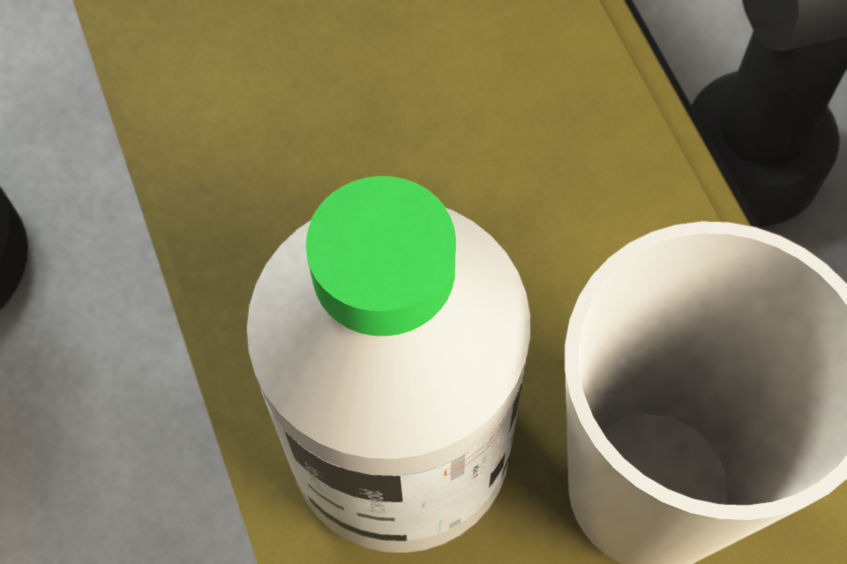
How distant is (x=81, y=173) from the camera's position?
1.960 ft

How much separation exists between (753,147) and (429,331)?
0.328 metres

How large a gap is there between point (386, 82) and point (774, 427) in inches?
7.04

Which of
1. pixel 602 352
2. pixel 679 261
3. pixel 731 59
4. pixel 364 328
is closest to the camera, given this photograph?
pixel 364 328

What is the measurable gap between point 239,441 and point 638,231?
142mm

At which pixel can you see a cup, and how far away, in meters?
(703, 390), 0.347 meters

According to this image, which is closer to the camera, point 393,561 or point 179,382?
point 393,561

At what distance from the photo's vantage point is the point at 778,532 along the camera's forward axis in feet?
1.171

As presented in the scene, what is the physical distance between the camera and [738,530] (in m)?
0.272

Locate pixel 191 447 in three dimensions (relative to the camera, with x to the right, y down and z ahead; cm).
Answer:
(-10.1, 7.2, 53.9)

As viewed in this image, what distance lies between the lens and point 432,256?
246 millimetres

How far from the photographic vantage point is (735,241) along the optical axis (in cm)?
28.5

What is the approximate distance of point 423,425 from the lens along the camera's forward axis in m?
0.268

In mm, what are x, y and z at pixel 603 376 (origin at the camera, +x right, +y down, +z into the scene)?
(47, 25, 329)

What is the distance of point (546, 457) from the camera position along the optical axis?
0.367 m

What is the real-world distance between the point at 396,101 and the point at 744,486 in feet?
0.561

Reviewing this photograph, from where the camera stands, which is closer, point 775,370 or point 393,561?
point 775,370

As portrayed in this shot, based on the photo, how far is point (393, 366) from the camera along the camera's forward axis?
0.259 meters
